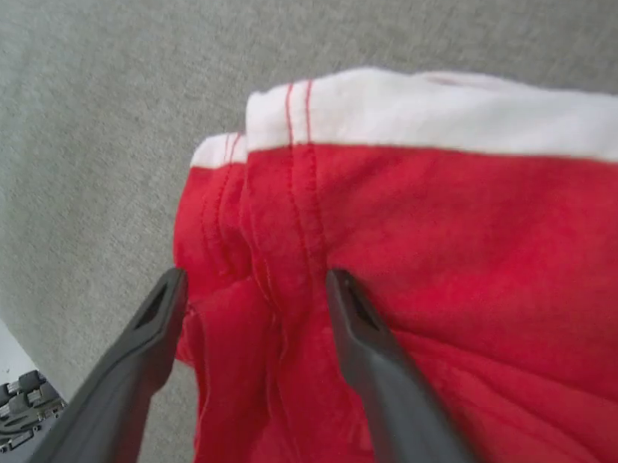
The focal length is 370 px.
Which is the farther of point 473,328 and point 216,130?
point 216,130

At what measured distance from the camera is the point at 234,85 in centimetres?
14.1

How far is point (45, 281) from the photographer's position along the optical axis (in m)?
0.159

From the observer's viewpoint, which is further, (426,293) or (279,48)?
(279,48)

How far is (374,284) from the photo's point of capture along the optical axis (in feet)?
0.362

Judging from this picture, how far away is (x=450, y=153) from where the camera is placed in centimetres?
10.3

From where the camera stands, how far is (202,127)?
5.60 inches

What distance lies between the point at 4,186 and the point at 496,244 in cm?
22.7

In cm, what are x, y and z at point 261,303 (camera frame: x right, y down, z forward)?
(-1.4, 2.2, 10.9)

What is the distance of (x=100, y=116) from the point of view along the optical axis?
159 millimetres

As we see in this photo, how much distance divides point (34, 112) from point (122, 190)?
0.080m

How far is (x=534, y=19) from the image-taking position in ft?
0.387

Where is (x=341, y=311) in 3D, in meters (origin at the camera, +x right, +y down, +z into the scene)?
(0.008, 0.019, 0.092)

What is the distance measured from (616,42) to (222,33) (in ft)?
0.426

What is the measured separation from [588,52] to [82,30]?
20.6cm

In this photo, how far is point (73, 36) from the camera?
0.169 m

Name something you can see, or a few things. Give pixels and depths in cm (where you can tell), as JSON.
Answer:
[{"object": "red cloth", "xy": [492, 249], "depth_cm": 10.6}, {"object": "tracked wheel", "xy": [7, 405]}, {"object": "white band", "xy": [453, 114]}]

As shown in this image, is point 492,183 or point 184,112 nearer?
point 492,183
